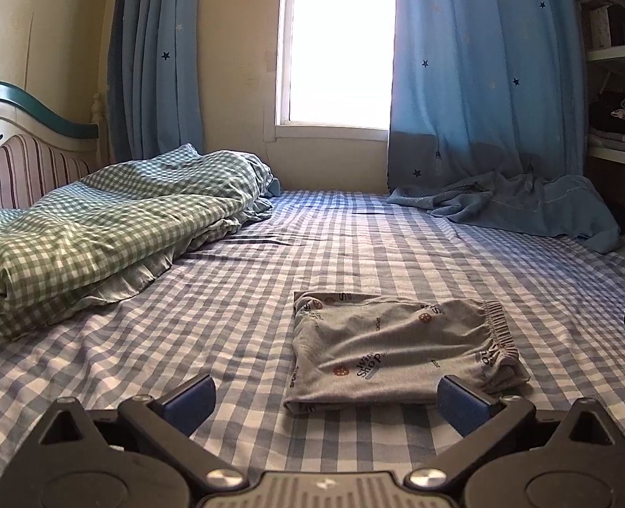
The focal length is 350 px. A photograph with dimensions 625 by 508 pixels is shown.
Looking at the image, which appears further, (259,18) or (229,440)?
(259,18)

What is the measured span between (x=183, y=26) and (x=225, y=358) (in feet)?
4.881

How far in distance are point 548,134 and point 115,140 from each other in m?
1.974

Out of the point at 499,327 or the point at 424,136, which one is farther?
the point at 424,136

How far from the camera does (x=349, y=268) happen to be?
68.5 centimetres

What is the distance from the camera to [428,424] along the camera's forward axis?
30.4 centimetres

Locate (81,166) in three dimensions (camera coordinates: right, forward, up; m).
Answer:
(-1.023, 1.266, 0.418)

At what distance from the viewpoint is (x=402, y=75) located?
4.329 feet

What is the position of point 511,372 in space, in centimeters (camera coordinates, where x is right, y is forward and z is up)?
(23.1, 33.8, -13.2)

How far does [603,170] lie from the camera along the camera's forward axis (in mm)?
1272

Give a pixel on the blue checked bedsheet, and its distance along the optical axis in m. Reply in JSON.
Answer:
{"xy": [228, 306], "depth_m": 0.537}

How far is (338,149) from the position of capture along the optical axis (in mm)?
1463

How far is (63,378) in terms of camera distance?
33.6 centimetres

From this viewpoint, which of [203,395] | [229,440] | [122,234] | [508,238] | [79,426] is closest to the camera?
[79,426]

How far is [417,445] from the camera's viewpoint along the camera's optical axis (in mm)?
275

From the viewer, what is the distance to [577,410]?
0.068m

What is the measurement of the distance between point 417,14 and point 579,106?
32.31 inches

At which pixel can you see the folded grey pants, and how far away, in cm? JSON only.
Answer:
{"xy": [397, 348], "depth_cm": 39.3}

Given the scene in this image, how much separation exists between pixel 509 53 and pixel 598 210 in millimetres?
811

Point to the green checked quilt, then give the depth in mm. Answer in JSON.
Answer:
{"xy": [98, 230], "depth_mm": 577}
